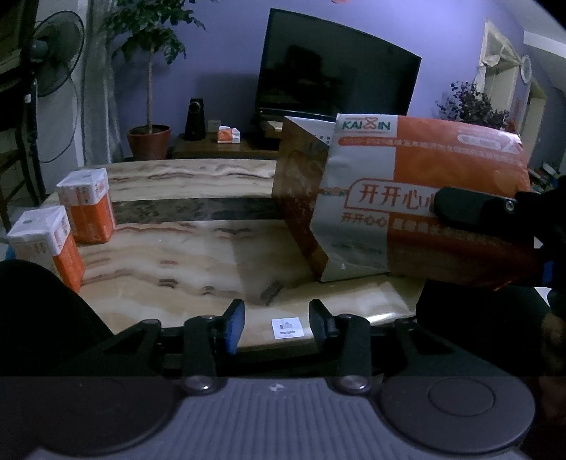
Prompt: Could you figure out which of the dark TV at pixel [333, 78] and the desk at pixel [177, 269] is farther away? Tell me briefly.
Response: I'd go with the dark TV.

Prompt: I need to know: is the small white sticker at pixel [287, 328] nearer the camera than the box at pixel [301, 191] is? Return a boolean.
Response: True

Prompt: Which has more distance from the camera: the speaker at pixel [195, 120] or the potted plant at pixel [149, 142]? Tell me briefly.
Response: I'd go with the speaker.

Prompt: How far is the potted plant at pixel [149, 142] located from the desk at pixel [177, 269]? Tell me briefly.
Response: Approximately 1042 mm.

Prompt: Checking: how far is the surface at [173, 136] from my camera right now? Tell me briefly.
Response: Estimated at 1503 mm.

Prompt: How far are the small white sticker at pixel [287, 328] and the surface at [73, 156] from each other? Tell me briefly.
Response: Looks like 1391 mm.

